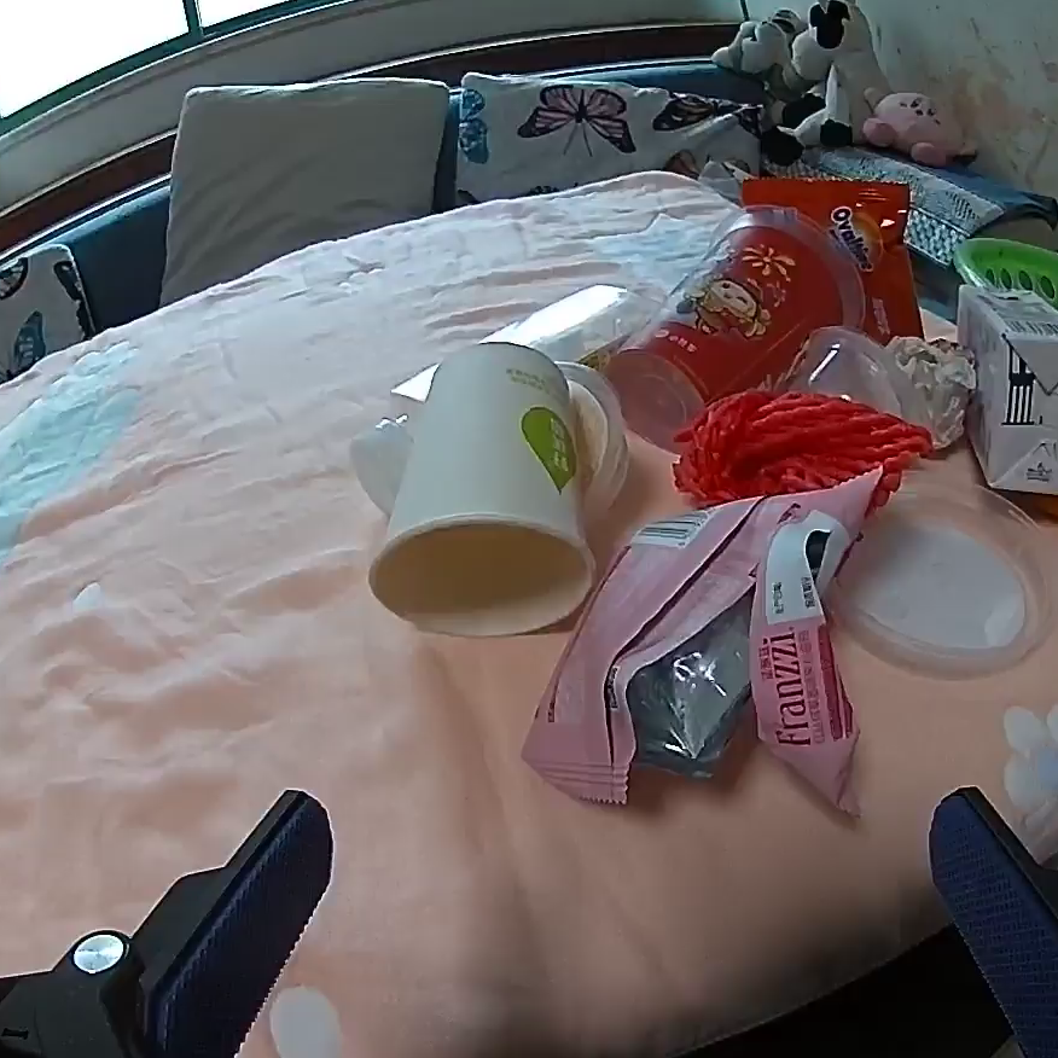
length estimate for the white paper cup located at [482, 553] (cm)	9.9
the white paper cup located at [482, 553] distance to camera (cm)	21.9
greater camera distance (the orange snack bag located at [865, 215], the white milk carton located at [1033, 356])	orange snack bag
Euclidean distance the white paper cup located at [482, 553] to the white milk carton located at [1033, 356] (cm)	20.4
